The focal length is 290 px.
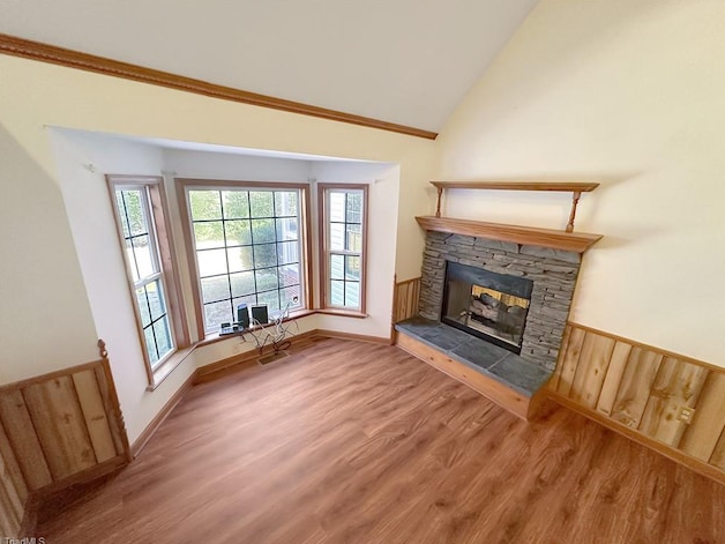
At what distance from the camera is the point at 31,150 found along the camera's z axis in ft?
4.59

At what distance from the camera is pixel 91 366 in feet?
5.71

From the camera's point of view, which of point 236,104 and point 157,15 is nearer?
point 157,15

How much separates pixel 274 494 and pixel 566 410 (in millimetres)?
2584

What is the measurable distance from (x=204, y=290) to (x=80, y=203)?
4.65ft

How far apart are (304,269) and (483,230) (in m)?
2.09

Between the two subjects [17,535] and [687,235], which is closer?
[17,535]

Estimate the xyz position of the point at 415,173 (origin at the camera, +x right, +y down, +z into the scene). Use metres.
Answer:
(0.59, -1.11, 3.23)

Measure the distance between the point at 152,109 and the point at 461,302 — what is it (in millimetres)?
3272

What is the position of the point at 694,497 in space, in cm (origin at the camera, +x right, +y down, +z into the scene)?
(222, 150, 191)

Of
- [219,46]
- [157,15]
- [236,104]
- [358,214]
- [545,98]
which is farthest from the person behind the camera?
[358,214]

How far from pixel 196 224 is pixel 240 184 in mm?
572

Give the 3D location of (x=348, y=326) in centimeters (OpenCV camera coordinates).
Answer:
(-19, 70, 370)

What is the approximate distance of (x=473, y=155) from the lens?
304 cm

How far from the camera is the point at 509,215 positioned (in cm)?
286

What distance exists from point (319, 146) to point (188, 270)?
1.69 meters

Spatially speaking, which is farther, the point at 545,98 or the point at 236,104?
the point at 545,98

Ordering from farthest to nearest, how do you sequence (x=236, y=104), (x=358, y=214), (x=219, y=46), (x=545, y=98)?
1. (x=358, y=214)
2. (x=545, y=98)
3. (x=236, y=104)
4. (x=219, y=46)

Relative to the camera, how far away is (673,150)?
1.94 metres

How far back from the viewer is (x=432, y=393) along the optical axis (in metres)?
2.78

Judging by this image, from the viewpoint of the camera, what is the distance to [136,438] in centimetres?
208

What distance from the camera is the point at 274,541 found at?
1.60 m

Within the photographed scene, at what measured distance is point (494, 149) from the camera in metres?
2.87
